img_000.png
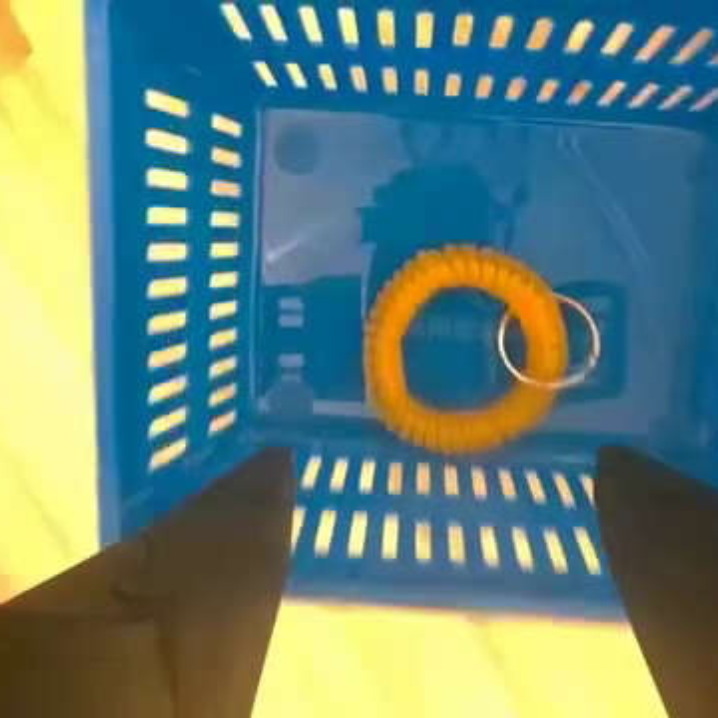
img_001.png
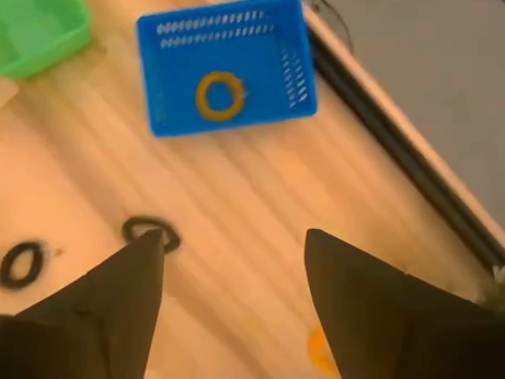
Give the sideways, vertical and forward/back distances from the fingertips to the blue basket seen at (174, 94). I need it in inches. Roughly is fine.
left by 2 in, then up by 0 in, then forward by 11 in
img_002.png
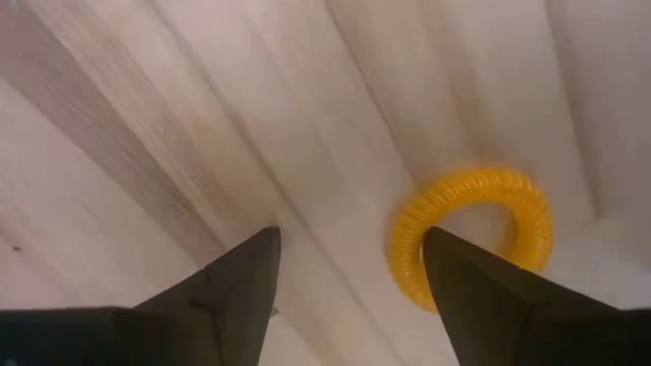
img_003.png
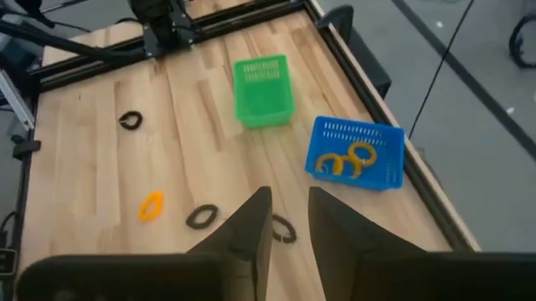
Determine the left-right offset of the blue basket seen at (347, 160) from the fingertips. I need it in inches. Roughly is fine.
right by 6 in
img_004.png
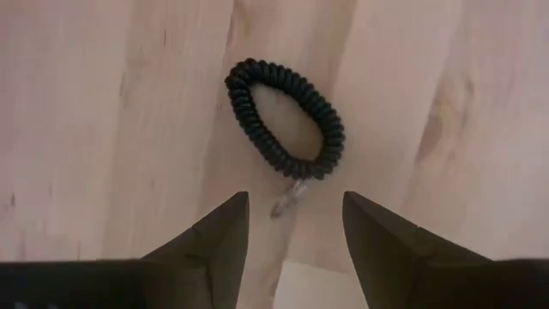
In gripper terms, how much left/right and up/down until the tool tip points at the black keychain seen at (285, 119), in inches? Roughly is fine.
left by 0 in, then up by 1 in
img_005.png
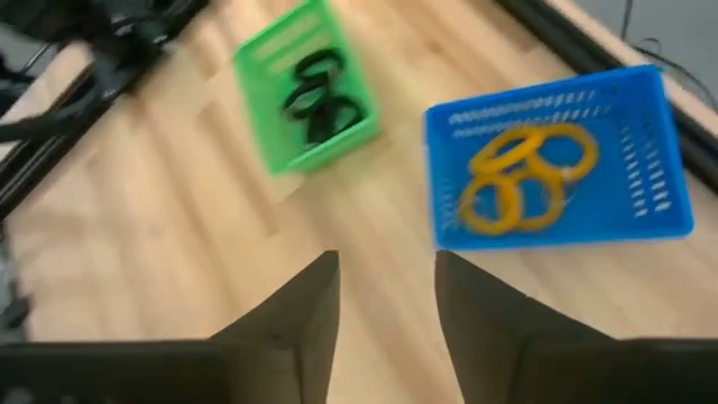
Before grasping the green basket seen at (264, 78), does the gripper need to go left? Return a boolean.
true
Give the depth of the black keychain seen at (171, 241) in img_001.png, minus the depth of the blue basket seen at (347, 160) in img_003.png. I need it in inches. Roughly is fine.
-5 in
